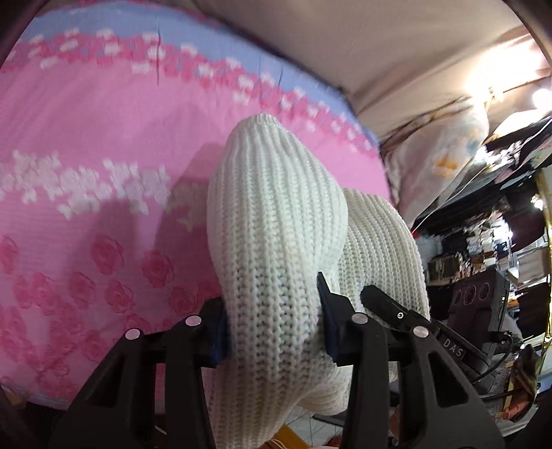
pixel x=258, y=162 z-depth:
0.136 m
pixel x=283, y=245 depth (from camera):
0.108 m
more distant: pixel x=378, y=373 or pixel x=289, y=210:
pixel x=289, y=210
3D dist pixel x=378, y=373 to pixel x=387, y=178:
0.806 m
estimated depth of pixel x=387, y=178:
0.717 m
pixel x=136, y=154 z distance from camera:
0.203 m
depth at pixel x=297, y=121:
0.429 m
